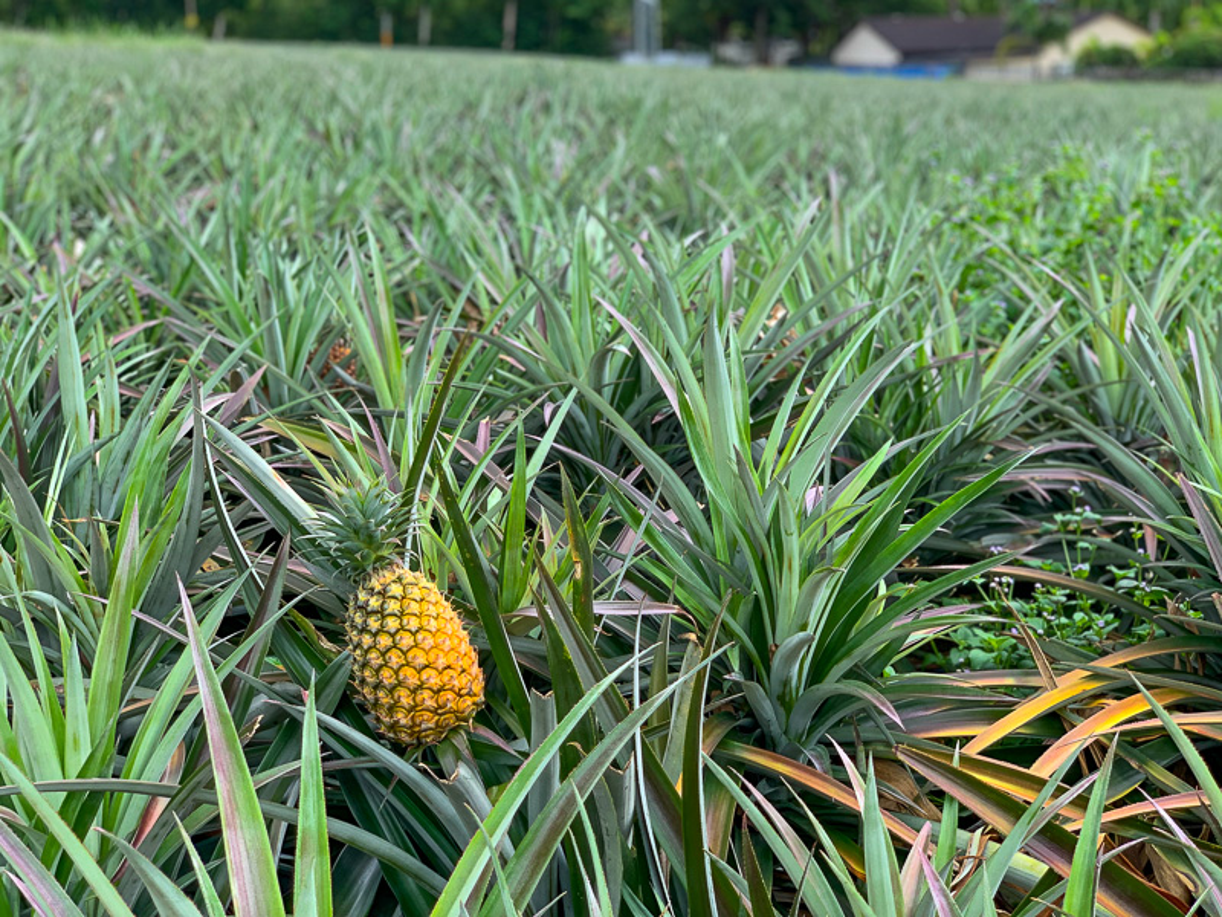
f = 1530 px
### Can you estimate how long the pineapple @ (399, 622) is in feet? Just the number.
0.8

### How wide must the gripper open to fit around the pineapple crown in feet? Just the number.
0.3

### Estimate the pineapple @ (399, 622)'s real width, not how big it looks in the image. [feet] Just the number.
0.3

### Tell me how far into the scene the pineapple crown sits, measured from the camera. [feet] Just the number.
4.7

